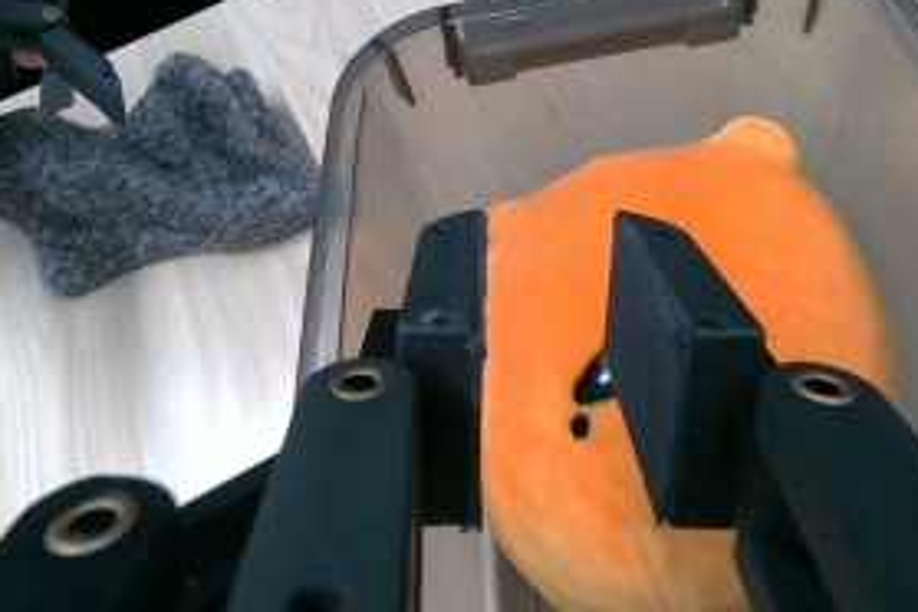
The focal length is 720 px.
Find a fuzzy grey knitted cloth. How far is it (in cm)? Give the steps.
Location: (182, 182)
Edges: (12, 222), (282, 126)
Size in the image = √((282 − 12)² + (222 − 126)²) = 287 px
Physical size ≈ 13.5 cm
Depth = focal length × physical size / size in the image = 720 × 13.5 / 287 = 33.9 cm
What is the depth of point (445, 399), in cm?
7.6
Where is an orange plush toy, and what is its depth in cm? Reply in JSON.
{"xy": [722, 185], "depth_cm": 19.8}
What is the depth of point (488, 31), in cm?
23.0
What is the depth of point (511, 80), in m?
0.243
